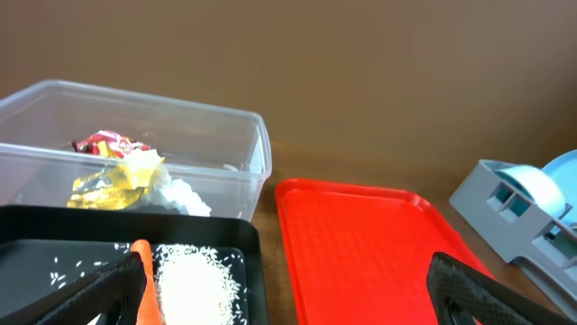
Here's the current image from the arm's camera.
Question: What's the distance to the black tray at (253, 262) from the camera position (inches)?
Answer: Looks like 13.0 in.

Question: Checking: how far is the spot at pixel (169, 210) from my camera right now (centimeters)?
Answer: 35.1 cm from the camera.

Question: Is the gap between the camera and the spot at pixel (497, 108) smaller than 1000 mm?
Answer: yep

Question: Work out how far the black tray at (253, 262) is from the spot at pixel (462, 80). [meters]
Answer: Roughly 0.582 m.

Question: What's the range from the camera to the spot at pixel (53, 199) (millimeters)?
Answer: Roughly 323 mm.

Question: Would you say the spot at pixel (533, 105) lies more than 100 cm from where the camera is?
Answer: nope

